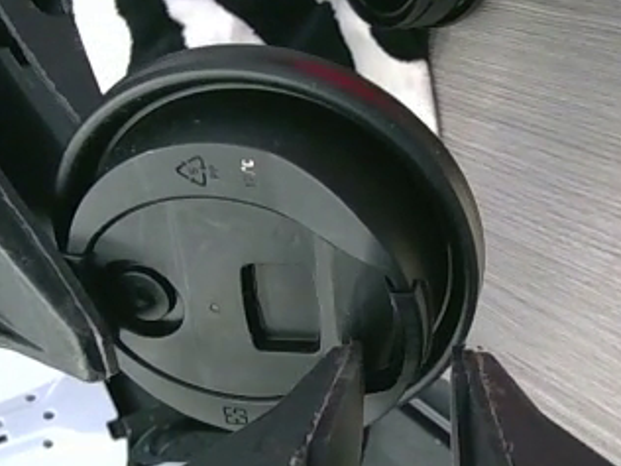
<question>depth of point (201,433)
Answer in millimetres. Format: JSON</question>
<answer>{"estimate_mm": 507}</answer>
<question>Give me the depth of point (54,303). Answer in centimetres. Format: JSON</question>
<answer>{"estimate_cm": 15.3}</answer>
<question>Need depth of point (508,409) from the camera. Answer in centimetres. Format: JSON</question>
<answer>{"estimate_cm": 10.3}</answer>
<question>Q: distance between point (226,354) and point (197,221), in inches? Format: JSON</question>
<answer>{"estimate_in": 1.2}</answer>
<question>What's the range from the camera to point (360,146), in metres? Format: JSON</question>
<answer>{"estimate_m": 0.141}</answer>
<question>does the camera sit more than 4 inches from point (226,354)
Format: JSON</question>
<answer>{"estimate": true}</answer>
